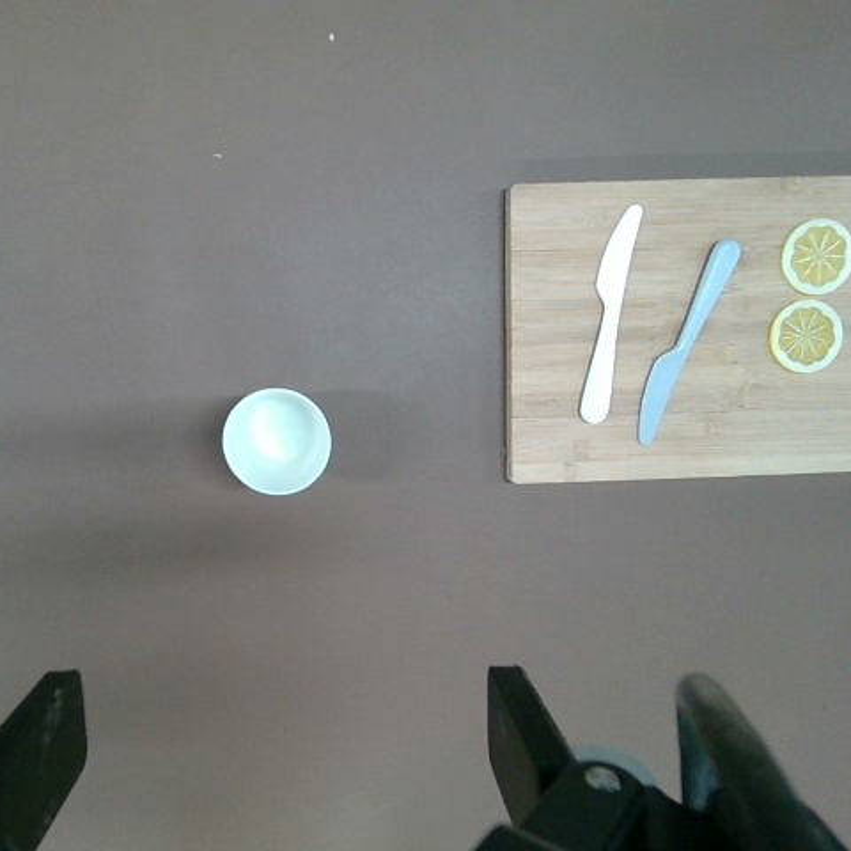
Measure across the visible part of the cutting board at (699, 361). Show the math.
Physical span ≈ 23.9 cm
Opposite edges: (695, 180), (702, 478)
Span in the image = √((702 − 695)² + (478 − 180)²) = 298 px
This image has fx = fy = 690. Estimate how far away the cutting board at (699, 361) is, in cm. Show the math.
Depth = focal length × physical span / span in the image = 690 × 23.9 / 298 = 55.3 cm
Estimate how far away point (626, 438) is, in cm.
55.7
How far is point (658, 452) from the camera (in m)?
0.560
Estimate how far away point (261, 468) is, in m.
0.518
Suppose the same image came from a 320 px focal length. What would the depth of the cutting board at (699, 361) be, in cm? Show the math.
Depth = focal length × physical span / span in the image = 320 × 23.9 / 298 = 25.7 cm
